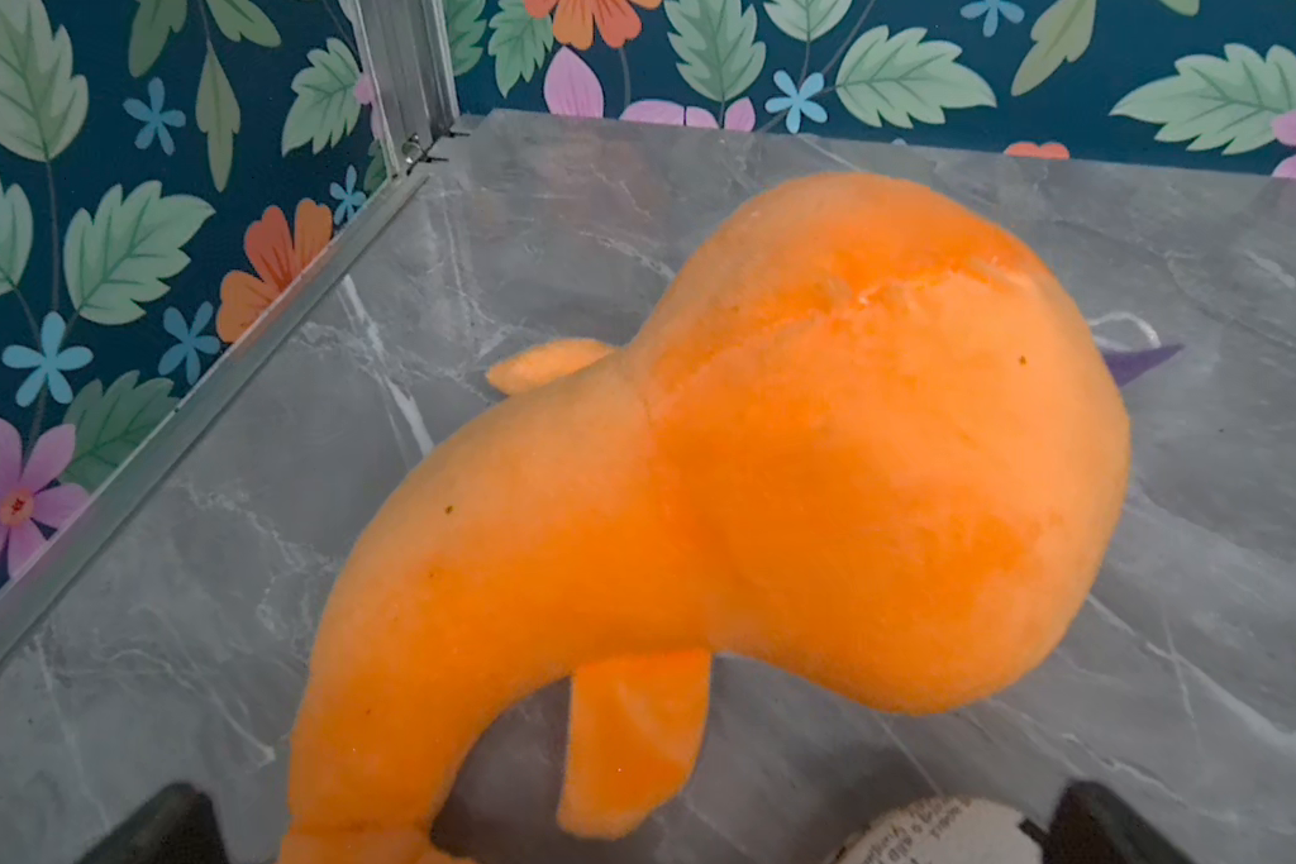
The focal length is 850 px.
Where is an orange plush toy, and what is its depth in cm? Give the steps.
Pixel: (734, 488)
Edges: (298, 708), (1094, 345)
Size in the image = sqrt((1094 - 298)^2 + (708 - 345)^2) = 875 px
Physical size: about 18.5 cm
Depth = focal length * physical size / size in the image = 850 * 18.5 / 875 = 18.0 cm
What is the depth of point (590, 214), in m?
0.404
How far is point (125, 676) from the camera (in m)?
0.228
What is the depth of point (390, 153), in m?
0.505
